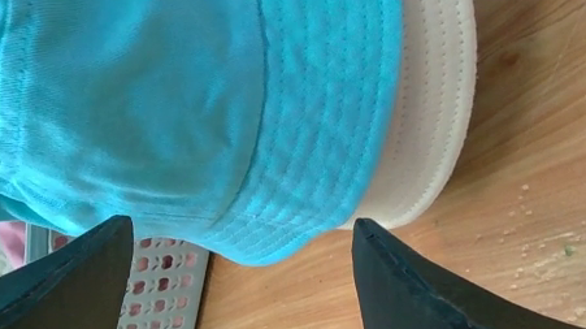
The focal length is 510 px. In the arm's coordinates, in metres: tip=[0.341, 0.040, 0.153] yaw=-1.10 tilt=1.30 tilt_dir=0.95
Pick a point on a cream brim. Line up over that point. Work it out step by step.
Cream brim: pixel (429, 51)
Where the gripper would land: (523, 236)
Error right in the image ≈ 0.013 m (measured parallel to the ground, though from here the point appears left of the landing spot)
Error up in the image ≈ 0.066 m
Image right, in the arm's axes = (cos(yaw), sin(yaw)) = (cos(-1.10), sin(-1.10)) = (0.454, -0.891)
Image up, in the arm's axes = (-sin(yaw), cos(yaw)) = (0.891, 0.454)
Move = error right × image right + error up × image up = 0.013 × (0.454, -0.891) + 0.066 × (0.891, 0.454) = (0.065, 0.018) m
Goal = tip + move = (0.341, 0.040) + (0.065, 0.018) = (0.406, 0.058) m
Length of the move = √(0.065² + 0.018²) = 0.067 m
Lined up already (within 0.02 m)? 0.067 ≥ 0.02, so no
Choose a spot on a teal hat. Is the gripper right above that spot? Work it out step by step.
Teal hat: pixel (112, 25)
Where the gripper would land: (523, 236)
Error right in the image ≈ -0.015 m
Error up in the image ≈ 0.061 m
Image right, in the arm's axes = (cos(yaw), sin(yaw)) = (cos(-1.10), sin(-1.10)) = (0.454, -0.891)
Image up, in the arm's axes = (-sin(yaw), cos(yaw)) = (0.891, 0.454)
Move = error right × image right + error up × image up = -0.015 × (0.454, -0.891) + 0.061 × (0.891, 0.454) = (0.048, 0.041) m
Goal = tip + move = (0.341, 0.040) + (0.048, 0.041) = (0.389, 0.081) m
Length of the move = √(0.048² + 0.041²) = 0.063 m
Lined up (within 0.02 m)? 0.063 ≥ 0.02, so no
